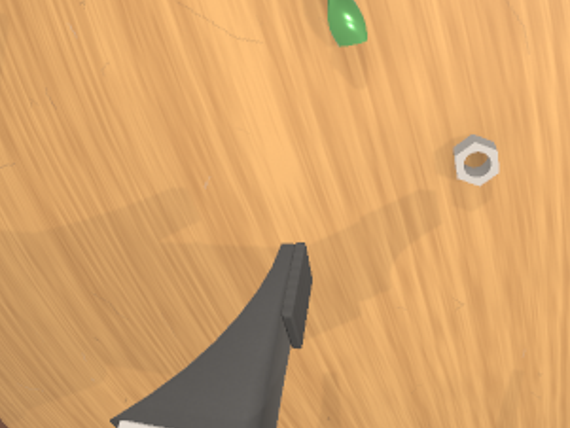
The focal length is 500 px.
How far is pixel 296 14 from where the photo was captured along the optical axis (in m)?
0.133

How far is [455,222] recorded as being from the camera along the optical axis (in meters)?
0.157

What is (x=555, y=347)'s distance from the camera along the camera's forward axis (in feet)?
0.582

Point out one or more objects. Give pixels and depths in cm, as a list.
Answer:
- nut (476, 171): 14.3 cm

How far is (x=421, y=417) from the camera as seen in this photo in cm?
21.5

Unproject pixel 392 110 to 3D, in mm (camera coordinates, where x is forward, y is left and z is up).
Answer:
(142, -32, 30)

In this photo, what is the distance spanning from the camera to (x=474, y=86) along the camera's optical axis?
13.2cm

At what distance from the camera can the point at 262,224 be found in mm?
174

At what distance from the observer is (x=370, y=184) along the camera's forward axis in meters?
0.156

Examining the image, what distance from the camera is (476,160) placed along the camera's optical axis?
14.4 centimetres
